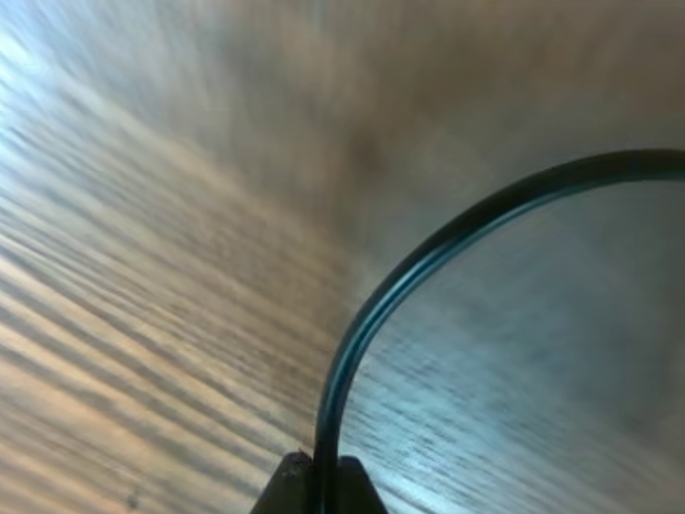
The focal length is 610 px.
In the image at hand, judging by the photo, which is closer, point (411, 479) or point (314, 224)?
point (314, 224)

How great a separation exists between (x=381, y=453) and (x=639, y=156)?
0.211ft

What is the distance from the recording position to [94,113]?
0.074 metres

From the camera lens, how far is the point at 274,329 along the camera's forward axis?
9.3 cm

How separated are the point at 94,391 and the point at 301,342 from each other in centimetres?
3.6

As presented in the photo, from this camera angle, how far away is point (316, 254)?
0.282 ft

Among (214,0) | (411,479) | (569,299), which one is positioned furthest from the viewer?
(411,479)

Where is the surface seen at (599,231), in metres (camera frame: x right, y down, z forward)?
(0.036, -0.003, 0.085)

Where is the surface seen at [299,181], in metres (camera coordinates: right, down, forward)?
(-0.006, -0.010, 0.080)

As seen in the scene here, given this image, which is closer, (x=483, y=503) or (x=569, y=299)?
(x=569, y=299)

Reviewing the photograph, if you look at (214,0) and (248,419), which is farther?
(248,419)

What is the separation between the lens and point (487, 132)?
7.7 centimetres

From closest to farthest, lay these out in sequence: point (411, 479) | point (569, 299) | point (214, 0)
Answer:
point (214, 0) < point (569, 299) < point (411, 479)

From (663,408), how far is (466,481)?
0.037 m

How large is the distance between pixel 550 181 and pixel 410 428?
0.049 metres

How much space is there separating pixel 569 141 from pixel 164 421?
77 millimetres

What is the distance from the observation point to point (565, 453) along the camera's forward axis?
0.110m

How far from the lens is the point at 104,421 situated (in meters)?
0.102

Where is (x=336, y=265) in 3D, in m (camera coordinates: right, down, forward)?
(-0.001, 0.001, 0.087)

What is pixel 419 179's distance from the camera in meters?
0.080

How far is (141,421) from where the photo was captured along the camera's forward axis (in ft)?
0.337

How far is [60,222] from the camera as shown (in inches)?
3.22
